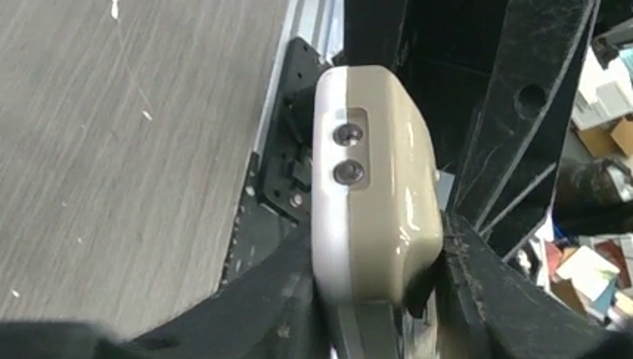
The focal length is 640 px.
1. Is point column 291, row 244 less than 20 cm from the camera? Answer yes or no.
yes
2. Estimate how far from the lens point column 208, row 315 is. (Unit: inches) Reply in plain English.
The distance from the camera to point column 208, row 315 is 3.3 in.
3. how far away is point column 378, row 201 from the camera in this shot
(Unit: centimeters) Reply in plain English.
Relative to the camera, point column 378, row 201 sits at a depth of 10.5 cm.
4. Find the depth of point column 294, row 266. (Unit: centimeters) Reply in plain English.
The depth of point column 294, row 266 is 10.4 cm.
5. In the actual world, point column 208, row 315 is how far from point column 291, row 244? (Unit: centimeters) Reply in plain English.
The segment joining point column 208, row 315 and point column 291, row 244 has a length of 3.2 cm.
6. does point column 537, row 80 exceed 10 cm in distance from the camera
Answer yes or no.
yes
